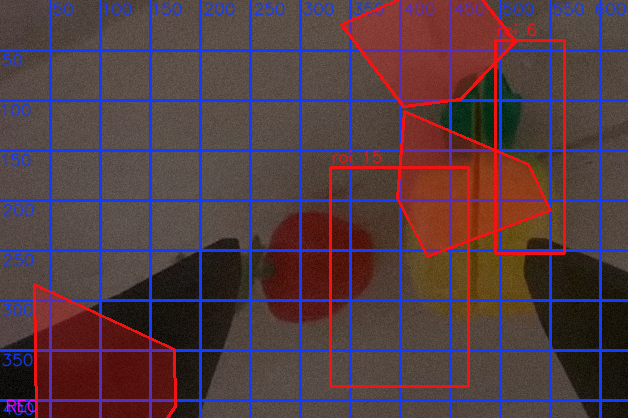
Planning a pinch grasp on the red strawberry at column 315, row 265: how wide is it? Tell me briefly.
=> 0.04 m wide.
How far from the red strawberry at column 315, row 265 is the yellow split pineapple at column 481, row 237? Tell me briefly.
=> approx 0.06 m
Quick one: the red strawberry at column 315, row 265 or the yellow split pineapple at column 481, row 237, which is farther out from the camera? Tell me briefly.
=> The red strawberry is further.
